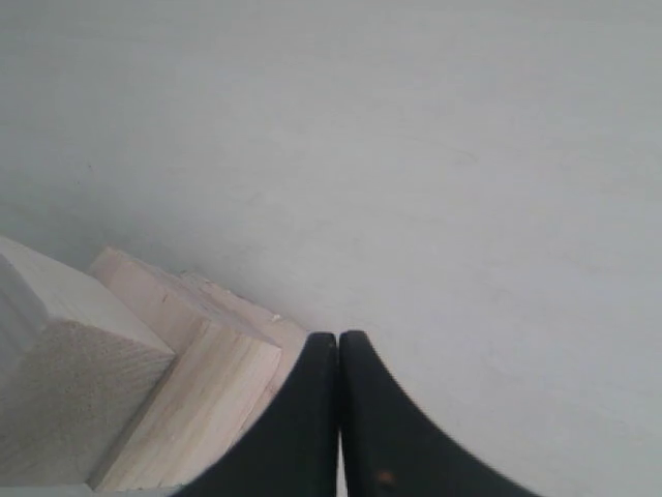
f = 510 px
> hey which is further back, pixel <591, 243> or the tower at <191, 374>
Pixel <591, 243>
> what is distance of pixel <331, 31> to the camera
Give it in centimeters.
38.3 cm
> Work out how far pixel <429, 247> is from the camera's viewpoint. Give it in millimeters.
292 mm
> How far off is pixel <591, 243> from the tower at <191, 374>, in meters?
0.205 m
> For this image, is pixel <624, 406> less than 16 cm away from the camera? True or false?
False
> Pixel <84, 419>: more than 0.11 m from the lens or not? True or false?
True
